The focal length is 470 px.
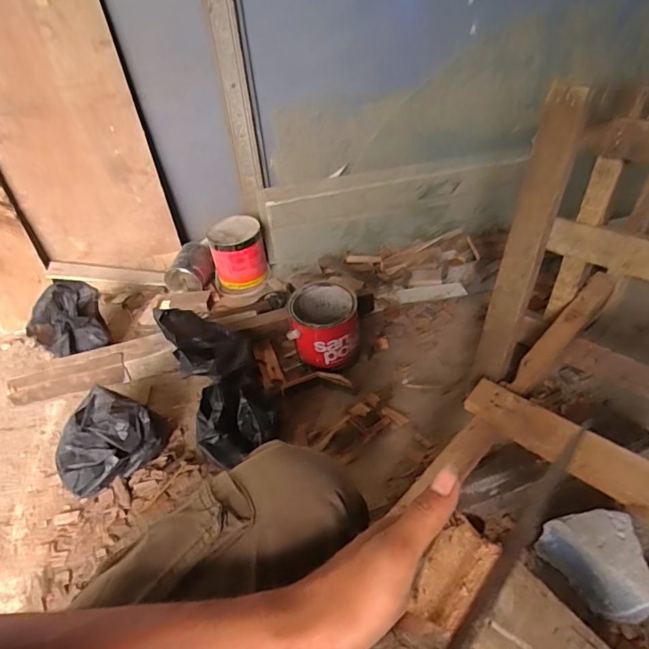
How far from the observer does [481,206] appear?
4.822 feet

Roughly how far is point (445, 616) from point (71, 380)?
1013 millimetres

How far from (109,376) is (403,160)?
102.8 centimetres

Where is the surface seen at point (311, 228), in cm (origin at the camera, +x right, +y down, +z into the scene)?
(-3.8, -28.8, 141.2)

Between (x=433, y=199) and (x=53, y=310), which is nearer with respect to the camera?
(x=53, y=310)

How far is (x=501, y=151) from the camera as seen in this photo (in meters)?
1.445

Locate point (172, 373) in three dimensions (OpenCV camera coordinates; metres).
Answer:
(-0.362, 0.116, 1.125)

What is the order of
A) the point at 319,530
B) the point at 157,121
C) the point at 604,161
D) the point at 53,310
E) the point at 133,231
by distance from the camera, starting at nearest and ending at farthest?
the point at 319,530
the point at 604,161
the point at 53,310
the point at 157,121
the point at 133,231

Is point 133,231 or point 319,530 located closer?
point 319,530

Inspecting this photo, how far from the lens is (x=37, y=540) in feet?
2.730

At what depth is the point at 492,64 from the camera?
1395 millimetres

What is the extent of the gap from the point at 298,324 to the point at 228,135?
65.4 cm

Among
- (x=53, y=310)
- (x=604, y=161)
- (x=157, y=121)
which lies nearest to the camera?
(x=604, y=161)

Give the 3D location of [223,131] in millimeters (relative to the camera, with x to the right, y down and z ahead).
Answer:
(-279, -533, 1306)

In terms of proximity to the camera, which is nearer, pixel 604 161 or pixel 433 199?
pixel 604 161

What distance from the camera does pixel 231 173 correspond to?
1.441m

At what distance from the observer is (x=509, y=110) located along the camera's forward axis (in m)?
1.414

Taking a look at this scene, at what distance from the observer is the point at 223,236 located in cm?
130.0

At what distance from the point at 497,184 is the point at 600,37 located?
0.510 m

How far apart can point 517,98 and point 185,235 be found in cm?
116.3

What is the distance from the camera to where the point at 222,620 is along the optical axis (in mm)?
247

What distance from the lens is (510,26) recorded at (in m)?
1.364

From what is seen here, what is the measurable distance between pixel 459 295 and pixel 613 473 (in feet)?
2.256
